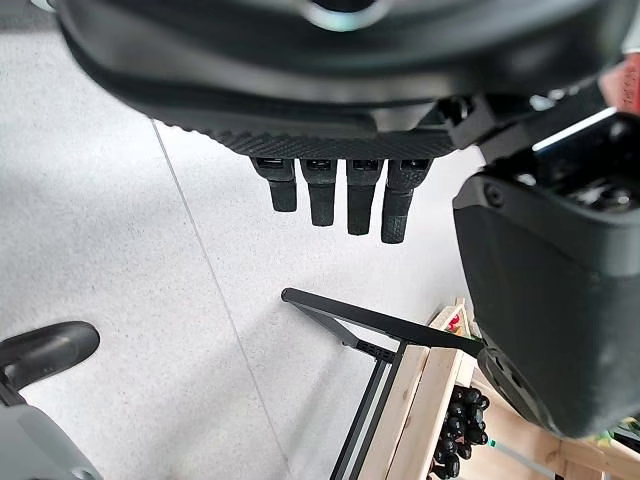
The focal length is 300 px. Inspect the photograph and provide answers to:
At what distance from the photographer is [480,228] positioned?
7.3 centimetres

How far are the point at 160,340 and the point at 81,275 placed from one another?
0.150 m

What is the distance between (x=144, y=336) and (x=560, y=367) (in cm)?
55.0

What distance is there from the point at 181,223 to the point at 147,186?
0.073m

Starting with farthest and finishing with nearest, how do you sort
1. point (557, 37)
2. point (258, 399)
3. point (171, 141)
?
point (258, 399), point (171, 141), point (557, 37)

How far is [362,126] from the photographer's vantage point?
63 millimetres

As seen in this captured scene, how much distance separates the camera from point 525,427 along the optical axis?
48.0 centimetres

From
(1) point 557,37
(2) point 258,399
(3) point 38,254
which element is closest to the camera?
(1) point 557,37

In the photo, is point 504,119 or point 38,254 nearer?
point 504,119

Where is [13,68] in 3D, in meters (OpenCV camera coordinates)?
(-0.381, -0.214, 0.347)

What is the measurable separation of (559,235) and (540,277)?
11 mm

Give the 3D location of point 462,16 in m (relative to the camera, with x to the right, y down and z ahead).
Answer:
(0.018, -0.033, 0.043)

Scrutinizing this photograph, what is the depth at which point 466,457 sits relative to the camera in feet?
1.258

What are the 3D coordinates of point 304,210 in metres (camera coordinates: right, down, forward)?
(-0.072, -0.092, 0.704)

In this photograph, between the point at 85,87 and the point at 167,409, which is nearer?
the point at 85,87

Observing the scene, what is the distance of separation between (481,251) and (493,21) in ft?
0.158

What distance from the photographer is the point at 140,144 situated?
1.489 feet

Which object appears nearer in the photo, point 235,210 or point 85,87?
point 85,87

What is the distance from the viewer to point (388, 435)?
0.381 meters

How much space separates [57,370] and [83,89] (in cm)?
36.6

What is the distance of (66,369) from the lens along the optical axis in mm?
390

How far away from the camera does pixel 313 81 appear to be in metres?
0.052

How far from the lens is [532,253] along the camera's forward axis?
6.3cm
